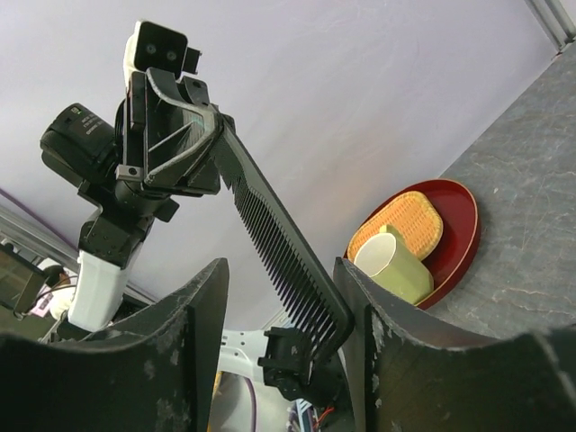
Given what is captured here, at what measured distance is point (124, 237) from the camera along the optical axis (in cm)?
37.6

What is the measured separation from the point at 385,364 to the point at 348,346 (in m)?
0.04

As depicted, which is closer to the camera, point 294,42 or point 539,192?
point 539,192

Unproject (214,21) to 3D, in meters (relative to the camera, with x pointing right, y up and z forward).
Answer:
(-0.130, 0.355, 0.634)

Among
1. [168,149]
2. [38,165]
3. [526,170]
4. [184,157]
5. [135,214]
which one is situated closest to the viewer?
[184,157]

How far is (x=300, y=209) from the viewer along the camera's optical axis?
2.606ft

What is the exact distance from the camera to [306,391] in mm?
531

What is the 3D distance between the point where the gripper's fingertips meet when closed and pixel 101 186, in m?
0.28

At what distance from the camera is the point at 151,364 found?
0.06 metres

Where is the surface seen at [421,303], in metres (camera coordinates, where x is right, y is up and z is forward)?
(0.203, -0.130, 0.525)

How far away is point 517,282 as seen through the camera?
0.45 metres

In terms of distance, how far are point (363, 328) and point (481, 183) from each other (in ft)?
2.02

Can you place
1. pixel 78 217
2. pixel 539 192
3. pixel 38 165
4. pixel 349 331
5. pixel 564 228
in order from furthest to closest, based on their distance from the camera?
pixel 78 217 → pixel 38 165 → pixel 539 192 → pixel 564 228 → pixel 349 331

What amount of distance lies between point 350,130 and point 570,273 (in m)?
0.46

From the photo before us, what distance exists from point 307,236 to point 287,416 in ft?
1.22

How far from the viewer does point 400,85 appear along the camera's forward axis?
0.72 meters

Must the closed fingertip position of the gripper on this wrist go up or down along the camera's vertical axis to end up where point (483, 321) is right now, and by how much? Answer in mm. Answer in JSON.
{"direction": "down", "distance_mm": 116}

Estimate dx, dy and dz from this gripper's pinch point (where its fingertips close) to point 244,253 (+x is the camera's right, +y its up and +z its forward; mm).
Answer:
(-96, -64, 668)

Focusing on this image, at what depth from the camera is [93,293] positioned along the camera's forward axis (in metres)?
0.42

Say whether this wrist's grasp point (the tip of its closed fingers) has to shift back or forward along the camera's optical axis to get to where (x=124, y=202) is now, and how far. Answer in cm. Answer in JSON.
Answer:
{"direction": "forward", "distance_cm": 20.4}

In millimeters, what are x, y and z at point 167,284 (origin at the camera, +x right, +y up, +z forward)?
(-279, -160, 826)

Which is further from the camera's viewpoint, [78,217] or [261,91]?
[78,217]

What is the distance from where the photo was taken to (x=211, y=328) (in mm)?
108

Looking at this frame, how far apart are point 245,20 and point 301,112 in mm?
198

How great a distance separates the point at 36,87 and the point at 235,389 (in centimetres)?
74.9

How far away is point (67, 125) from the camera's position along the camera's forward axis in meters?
0.32

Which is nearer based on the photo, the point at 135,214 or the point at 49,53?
the point at 135,214
